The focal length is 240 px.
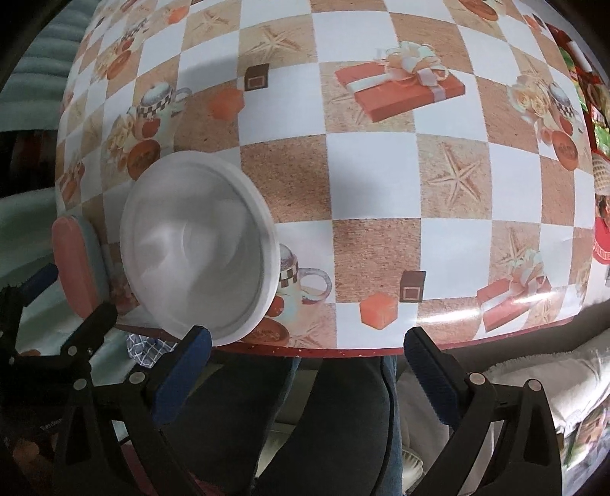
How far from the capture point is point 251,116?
0.477ft

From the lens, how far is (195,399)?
26.1 centimetres

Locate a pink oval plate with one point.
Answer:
[70,263]

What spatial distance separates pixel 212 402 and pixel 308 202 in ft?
0.945

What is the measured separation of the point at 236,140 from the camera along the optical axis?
15.2 centimetres

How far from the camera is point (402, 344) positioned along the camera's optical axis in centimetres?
17.3

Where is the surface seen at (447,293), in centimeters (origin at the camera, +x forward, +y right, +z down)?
(15.7, 10.8, 2.7)

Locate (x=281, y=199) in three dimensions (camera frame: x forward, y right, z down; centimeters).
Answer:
(16.0, -1.9, -4.1)

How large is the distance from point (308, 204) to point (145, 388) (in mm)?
142

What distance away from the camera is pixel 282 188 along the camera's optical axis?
0.517ft

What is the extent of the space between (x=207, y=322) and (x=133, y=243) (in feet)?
0.273

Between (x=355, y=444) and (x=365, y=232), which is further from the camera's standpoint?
(x=355, y=444)

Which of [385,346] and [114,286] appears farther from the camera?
[114,286]

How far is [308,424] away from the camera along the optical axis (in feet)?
0.752

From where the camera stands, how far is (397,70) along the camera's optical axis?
119mm

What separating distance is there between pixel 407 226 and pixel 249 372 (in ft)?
1.034

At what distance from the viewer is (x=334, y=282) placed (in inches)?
6.67

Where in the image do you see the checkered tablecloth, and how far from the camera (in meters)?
(374, 183), 0.147 meters
